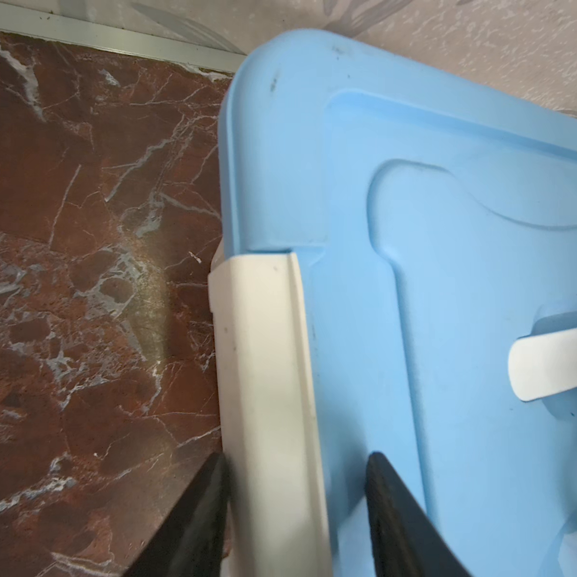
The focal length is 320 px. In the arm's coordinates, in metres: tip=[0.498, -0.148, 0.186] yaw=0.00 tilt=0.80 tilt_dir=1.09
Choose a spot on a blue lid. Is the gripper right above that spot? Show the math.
Blue lid: pixel (479, 223)
Where the gripper would land: (296, 474)
Error right in the image ≈ 0.079 m
Error up in the image ≈ 0.083 m
Image right, in the arm's axes = (cos(yaw), sin(yaw)) = (cos(0.00), sin(0.00)) = (1.000, 0.000)
Image up, in the arm's axes = (-sin(yaw), cos(yaw)) = (0.000, 1.000)
Move = error right × image right + error up × image up = 0.079 × (1.000, 0.000) + 0.083 × (0.000, 1.000) = (0.079, 0.083) m
Goal = tip + move = (0.498, -0.148) + (0.079, 0.083) = (0.577, -0.065) m
Length of the move = √(0.079² + 0.083²) = 0.115 m
Lined up (within 0.02 m)? 0.115 ≥ 0.02, so no
